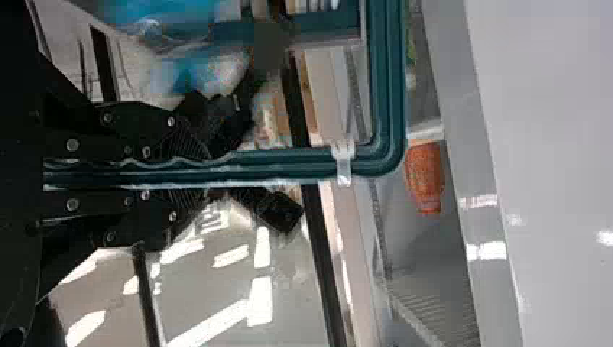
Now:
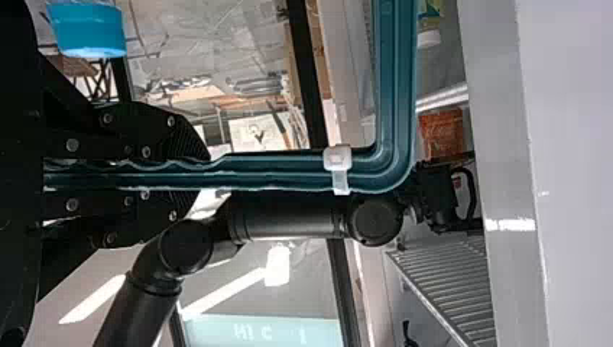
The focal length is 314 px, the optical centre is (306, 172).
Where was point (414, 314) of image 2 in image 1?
[403, 339]
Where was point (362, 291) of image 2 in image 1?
[352, 322]
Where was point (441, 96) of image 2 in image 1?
[421, 133]
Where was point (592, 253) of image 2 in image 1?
[553, 266]
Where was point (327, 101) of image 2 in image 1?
[314, 135]
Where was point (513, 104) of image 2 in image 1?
[481, 143]
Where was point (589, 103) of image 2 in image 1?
[539, 142]
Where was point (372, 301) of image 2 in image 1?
[362, 332]
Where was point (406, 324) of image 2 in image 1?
out of view
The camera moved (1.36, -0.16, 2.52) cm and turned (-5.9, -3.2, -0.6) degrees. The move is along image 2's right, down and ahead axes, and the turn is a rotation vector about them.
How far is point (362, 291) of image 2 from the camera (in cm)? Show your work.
In image 1: (352, 322)
Lens distortion: small
With the camera's turn undone = (352, 322) rotated by (5.9, 3.2, 0.6) degrees = (366, 286)
Parallax in y = 286 − 291 = -5 px, too small to triangulate
Estimated depth ≈ 70.6 cm
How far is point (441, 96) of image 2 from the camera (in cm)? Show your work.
In image 1: (421, 133)
Lens distortion: small
With the camera's turn undone = (421, 133) rotated by (5.9, 3.2, 0.6) degrees = (444, 100)
Parallax in y = 100 − 96 = 4 px, too small to triangulate
Estimated depth ≈ 26.8 cm
